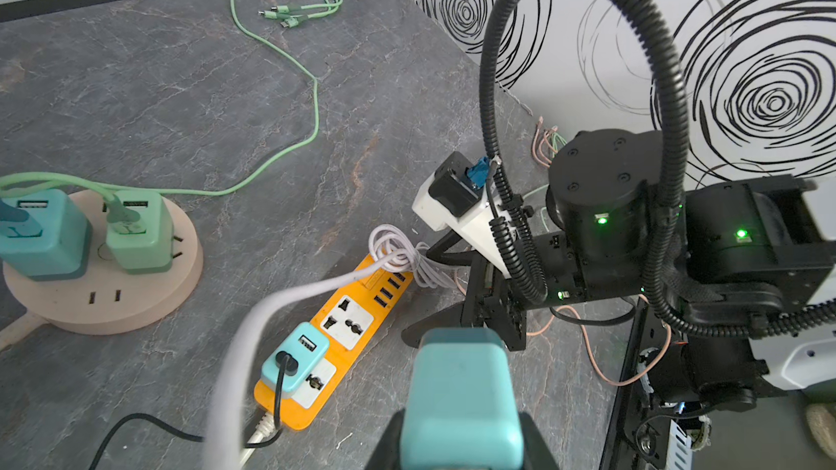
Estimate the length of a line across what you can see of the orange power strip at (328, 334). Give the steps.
Physical size ~ 4.8 cm
Opposite edges: (310, 321), (358, 356)
Apparent size = sqrt((358 - 310)**2 + (356 - 321)**2) = 59 px
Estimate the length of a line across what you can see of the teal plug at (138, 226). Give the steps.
Physical size ~ 5.4 cm
Opposite edges: (138, 190), (140, 273)
Apparent size = sqrt((140 - 138)**2 + (273 - 190)**2) = 83 px
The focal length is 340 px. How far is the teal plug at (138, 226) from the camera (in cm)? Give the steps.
Distance = focal length * physical size / apparent size = 340 * 5.4 / 83 = 22.1 cm
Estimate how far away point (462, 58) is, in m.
0.597
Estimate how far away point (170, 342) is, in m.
0.262
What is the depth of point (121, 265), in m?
0.230
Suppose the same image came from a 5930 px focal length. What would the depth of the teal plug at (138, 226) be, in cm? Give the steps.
Distance = focal length * physical size / apparent size = 5930 * 5.4 / 83 = 385.8 cm
